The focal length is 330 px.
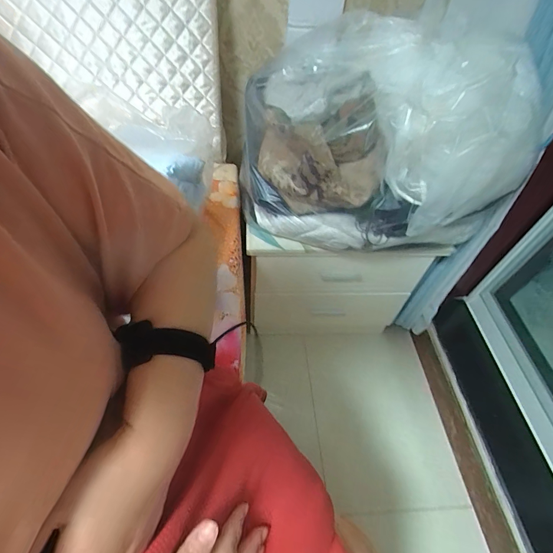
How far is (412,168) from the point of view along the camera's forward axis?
61.8 cm

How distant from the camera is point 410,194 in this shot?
66.9cm

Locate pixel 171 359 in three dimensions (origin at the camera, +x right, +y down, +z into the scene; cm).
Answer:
(-8.2, 6.4, 25.4)

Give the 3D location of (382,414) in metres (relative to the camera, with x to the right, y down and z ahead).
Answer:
(0.343, 0.449, 1.097)

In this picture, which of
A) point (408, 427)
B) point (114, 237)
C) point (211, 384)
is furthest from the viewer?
point (408, 427)

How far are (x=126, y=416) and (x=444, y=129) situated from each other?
58.0 cm

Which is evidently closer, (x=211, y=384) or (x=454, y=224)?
(x=211, y=384)

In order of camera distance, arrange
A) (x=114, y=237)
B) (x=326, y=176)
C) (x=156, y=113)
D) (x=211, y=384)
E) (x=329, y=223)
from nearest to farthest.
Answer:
(x=114, y=237), (x=211, y=384), (x=326, y=176), (x=329, y=223), (x=156, y=113)

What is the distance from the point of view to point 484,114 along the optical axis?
505mm

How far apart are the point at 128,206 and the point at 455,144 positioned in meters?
0.52

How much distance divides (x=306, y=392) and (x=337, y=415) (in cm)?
12.2

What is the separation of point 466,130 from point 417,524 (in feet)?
3.20

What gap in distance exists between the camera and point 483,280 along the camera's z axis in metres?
1.09

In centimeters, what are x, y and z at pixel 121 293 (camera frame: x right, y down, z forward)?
(-13.3, 1.5, 27.6)

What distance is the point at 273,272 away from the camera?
87.0 cm

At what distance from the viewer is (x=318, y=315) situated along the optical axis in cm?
105.3

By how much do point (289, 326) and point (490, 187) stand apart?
67.7 cm

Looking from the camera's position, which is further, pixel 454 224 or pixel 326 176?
pixel 454 224

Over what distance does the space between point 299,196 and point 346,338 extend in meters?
0.71

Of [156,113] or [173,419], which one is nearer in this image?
[173,419]

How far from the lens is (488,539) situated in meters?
0.88

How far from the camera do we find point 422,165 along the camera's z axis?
0.61 metres

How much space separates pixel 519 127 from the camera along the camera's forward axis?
0.55 meters
